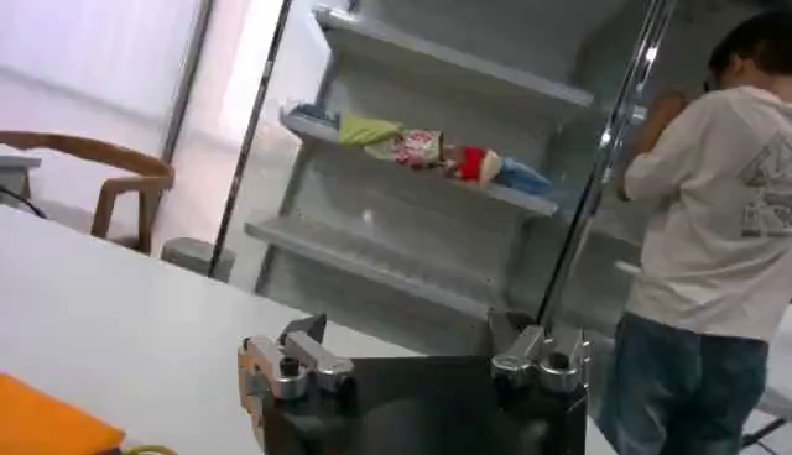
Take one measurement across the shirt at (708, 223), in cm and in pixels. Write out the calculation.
Real span ≈ 57.9 cm
Edges: (708, 95), (708, 334)
Span in pixels = 334 − 95 = 239 px
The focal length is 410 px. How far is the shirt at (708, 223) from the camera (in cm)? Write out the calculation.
Depth = focal length × real span ÷ span in pixels = 410 × 57.9 ÷ 239 = 99.3 cm
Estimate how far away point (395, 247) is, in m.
1.614
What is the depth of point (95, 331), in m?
0.371
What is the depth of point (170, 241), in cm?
164.3
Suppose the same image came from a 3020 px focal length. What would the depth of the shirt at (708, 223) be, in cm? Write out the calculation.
Depth = focal length × real span ÷ span in pixels = 3020 × 57.9 ÷ 239 = 731.6 cm
